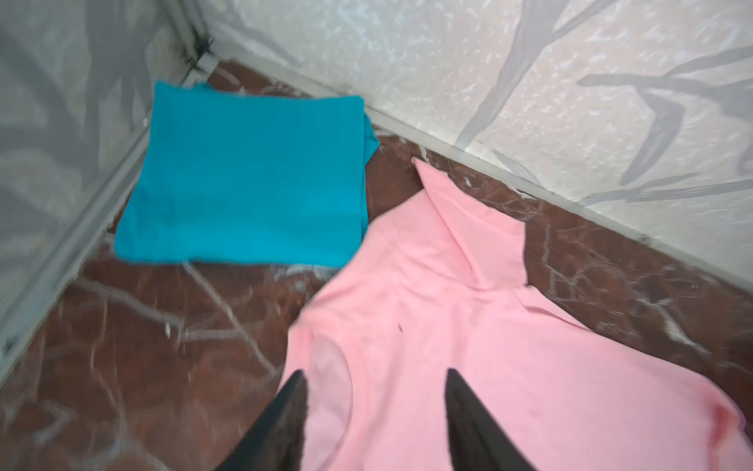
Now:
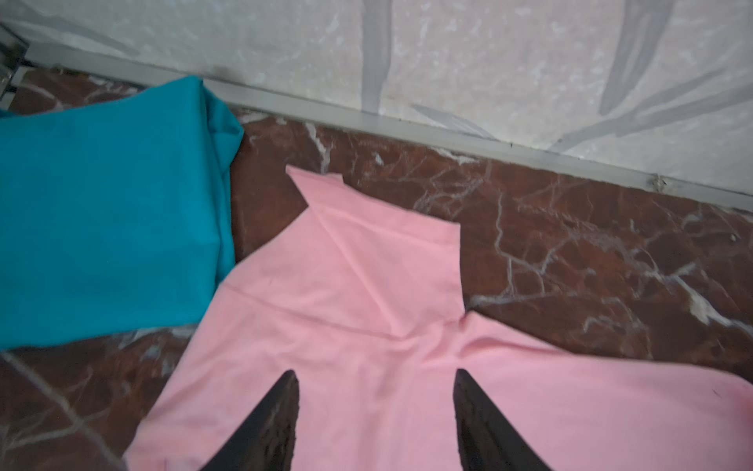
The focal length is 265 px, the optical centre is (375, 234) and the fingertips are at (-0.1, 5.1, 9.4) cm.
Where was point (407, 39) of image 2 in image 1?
[513, 109]
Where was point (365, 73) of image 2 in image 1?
[471, 122]
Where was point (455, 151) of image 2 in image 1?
[519, 189]
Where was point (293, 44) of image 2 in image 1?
[430, 92]
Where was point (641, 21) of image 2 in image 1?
[659, 135]
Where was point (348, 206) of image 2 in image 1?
[452, 194]
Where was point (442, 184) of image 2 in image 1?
[509, 209]
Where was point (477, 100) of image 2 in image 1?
[541, 157]
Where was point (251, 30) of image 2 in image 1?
[406, 76]
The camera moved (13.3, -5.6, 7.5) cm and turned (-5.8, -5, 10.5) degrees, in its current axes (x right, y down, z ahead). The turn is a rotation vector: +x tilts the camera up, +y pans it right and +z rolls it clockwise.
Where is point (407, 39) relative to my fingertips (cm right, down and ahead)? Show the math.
Same point in image 1: (513, 109)
Lens distortion: small
With the camera's turn undone = (513, 109) rotated by (5.8, 5, -10.5) degrees = (522, 39)
Disparity in x = 522 - 407 = 115 px
Pixels from centre = 522 - 375 = 147 px
Depth = (focal length * move right - pixels from centre * move ahead) / disparity = (265 * 13.3 - 147 * 7.5) / 115 = (3524.5 - 1102.5) / 115 = 2422 / 115 = 21.1 cm
Right of the camera ≈ 2.6 cm
Down from the camera ≈ -14.6 cm
Offset = (right, down, depth) - fingertips = (2.6, -14.6, 21.1) - (-0.1, 5.1, 9.4) = (2.7, -19.7, 11.7) cm
Between the fingers? no
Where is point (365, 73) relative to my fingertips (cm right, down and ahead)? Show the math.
Same point in image 1: (471, 122)
Lens distortion: small
With the camera's turn undone = (471, 122) rotated by (5.8, 5, -10.5) degrees = (477, 65)
Disparity in x = 477 - 365 = 112 px
Pixels from centre = 477 - 375 = 102 px
Depth = (focal length * move right - pixels from centre * move ahead) / disparity = (265 * 13.3 - 102 * 7.5) / 112 = (3524.5 - 765) / 112 = 2759.5 / 112 = 24.6 cm
Right of the camera ≈ -0.9 cm
Down from the camera ≈ -14.0 cm
Offset = (right, down, depth) - fingertips = (-0.9, -14.0, 24.6) - (-0.1, 5.1, 9.4) = (-0.8, -19.1, 15.2) cm
Between the fingers? no
